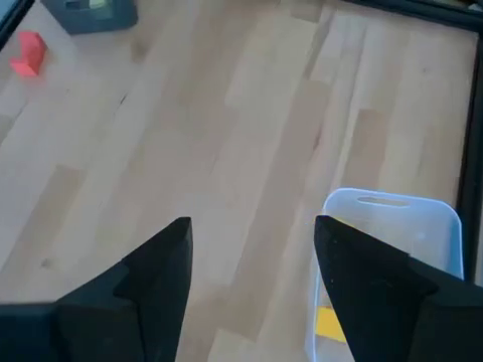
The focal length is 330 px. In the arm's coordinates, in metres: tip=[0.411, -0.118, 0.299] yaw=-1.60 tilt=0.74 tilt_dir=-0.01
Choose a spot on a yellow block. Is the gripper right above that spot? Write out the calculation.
Yellow block: pixel (327, 326)
Spot straight below the gripper: (236, 291)
Gap right in the image: about 0.102 m
Gap up in the image: about -0.037 m
Image right, in the arm's axes = (cos(yaw), sin(yaw)) = (cos(-1.60), sin(-1.60)) = (-0.029, -1.000)
Image up, in the arm's axes = (-sin(yaw), cos(yaw)) = (1.000, -0.029)
Move = gap right * image right + gap up * image up = 0.102 * (-0.029, -1.000) + (-0.037) * (1.000, -0.029) = (-0.040, -0.101) m
Goal = tip + move = (0.411, -0.118) + (-0.040, -0.101) = (0.371, -0.219) m
Distance to move = sqrt((-0.040)^2 + (-0.101)^2) = 0.109 m
Lined up (within 0.02 m)? 0.109 >= 0.02, so no
